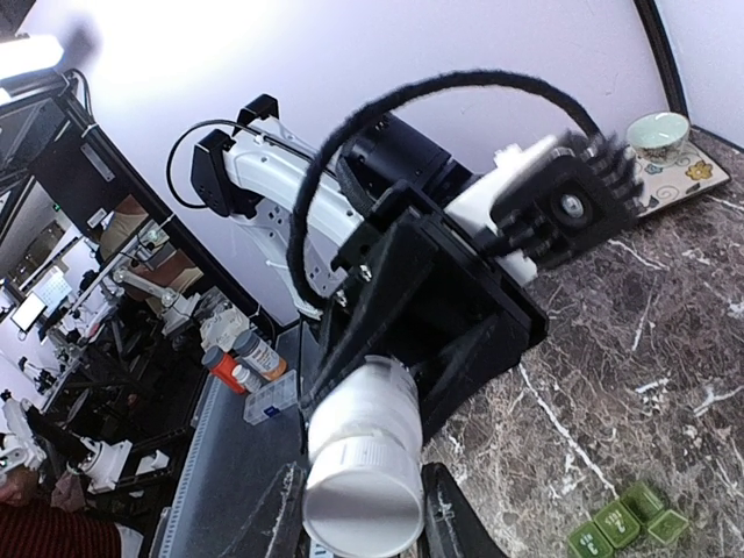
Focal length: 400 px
The planar move that aligns the end effector with the green container at pixel [616, 522] is two hundred seventeen millimetres right and two hundred five millimetres down.
The gripper's remaining advance to be level with the green container at pixel [616, 522] is seventy-three millimetres.
